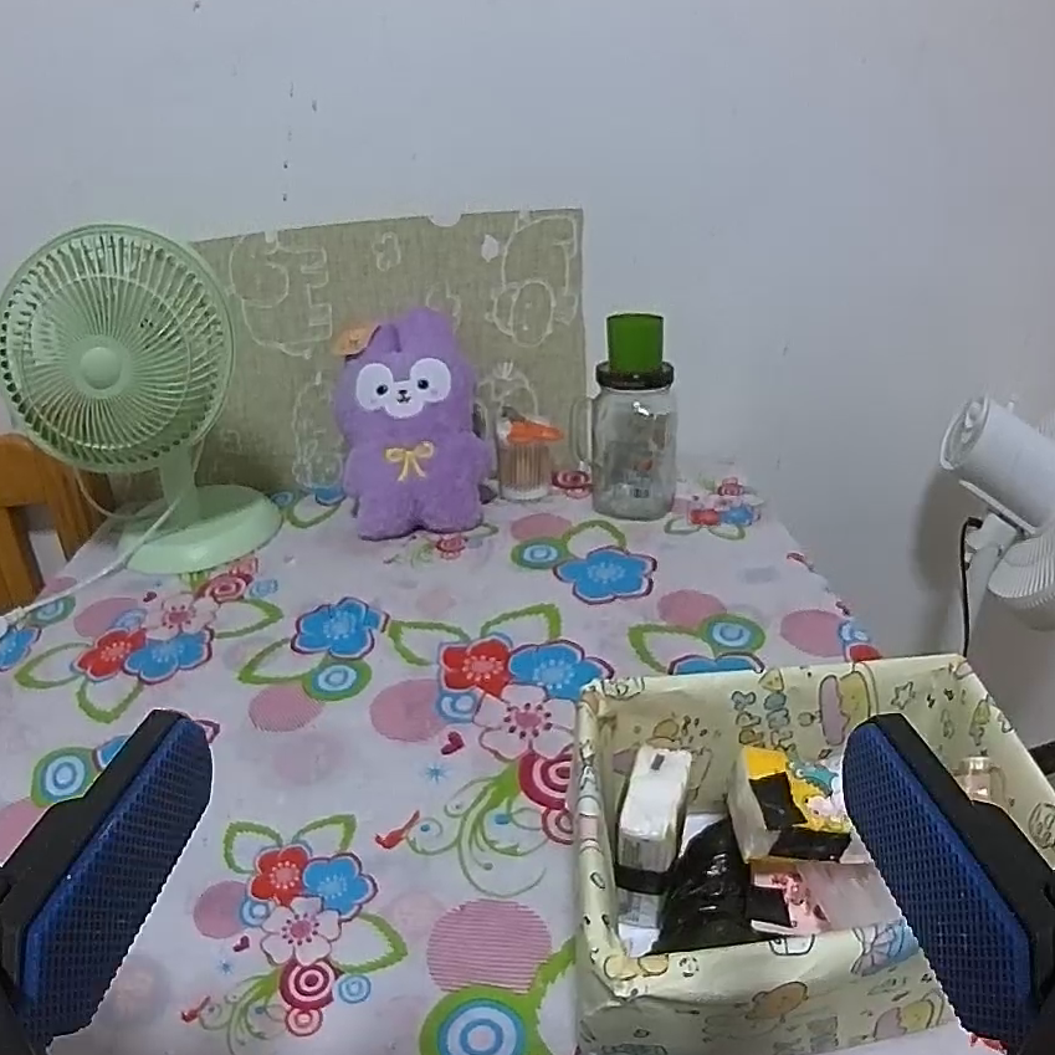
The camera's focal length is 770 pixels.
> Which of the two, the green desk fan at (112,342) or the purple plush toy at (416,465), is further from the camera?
The purple plush toy
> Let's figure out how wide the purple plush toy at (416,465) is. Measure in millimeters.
126 millimeters
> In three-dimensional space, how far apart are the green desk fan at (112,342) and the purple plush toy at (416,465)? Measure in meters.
0.293 meters
